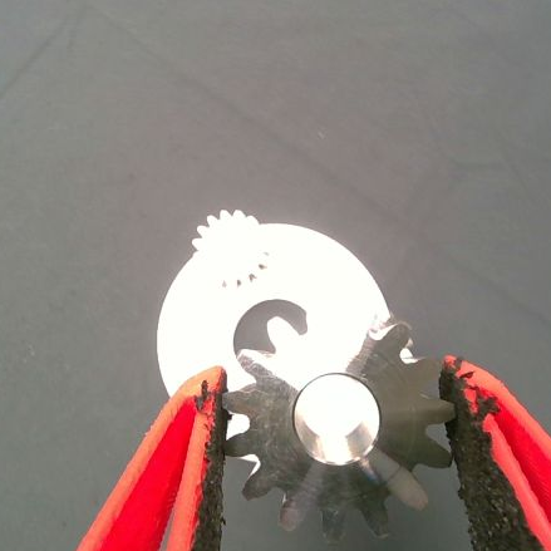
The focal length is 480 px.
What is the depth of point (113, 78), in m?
0.33
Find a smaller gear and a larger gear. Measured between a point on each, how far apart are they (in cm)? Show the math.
Smaller gear: at (230, 246), depth ≈ 26.9 cm
Larger gear: at (335, 478), depth ≈ 8.2 cm
Gap in the image plane ≈ 6.0 cm
Depth gap = 26.9 - 8.2 = 18.7 cm
Straight-line distance = √(gap in the image plane² + depth gap²) = √(6.0² + 18.7²) = 19.6 cm
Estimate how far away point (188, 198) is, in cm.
31.1
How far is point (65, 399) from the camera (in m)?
0.28
